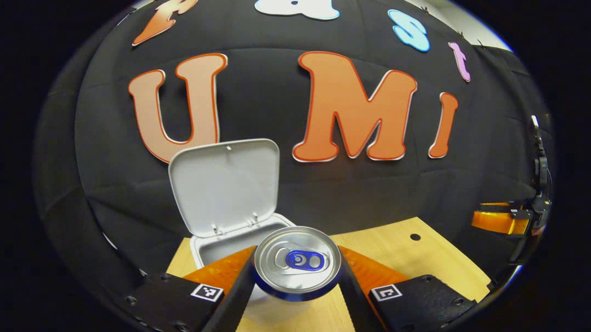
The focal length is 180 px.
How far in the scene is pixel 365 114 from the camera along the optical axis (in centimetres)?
44.5

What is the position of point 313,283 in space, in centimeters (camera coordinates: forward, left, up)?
(8.8, -1.2, -8.5)

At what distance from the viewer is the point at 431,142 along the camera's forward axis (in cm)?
54.4

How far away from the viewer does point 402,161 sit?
1.839 feet

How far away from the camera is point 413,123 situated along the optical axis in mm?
490

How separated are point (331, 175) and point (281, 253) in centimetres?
44.5

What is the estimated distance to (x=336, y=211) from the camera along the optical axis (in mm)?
627

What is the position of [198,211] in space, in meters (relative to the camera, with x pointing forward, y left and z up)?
(0.306, 0.196, -0.103)

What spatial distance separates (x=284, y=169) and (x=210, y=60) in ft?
1.279

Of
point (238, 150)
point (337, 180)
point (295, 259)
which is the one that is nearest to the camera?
point (295, 259)

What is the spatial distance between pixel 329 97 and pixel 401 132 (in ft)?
0.913

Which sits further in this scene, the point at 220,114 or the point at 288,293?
the point at 220,114

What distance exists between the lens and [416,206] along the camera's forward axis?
726 millimetres

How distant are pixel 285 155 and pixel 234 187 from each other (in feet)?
0.601

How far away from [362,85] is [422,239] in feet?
2.632

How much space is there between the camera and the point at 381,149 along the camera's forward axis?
510 millimetres

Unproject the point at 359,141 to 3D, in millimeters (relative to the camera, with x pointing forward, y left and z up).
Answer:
(482, -184, 83)

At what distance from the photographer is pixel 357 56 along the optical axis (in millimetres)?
368

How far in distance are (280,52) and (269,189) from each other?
1.257 feet

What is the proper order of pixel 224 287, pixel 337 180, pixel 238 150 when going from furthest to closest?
pixel 337 180
pixel 238 150
pixel 224 287

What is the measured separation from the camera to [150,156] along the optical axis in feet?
1.371

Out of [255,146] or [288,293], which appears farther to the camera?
[255,146]
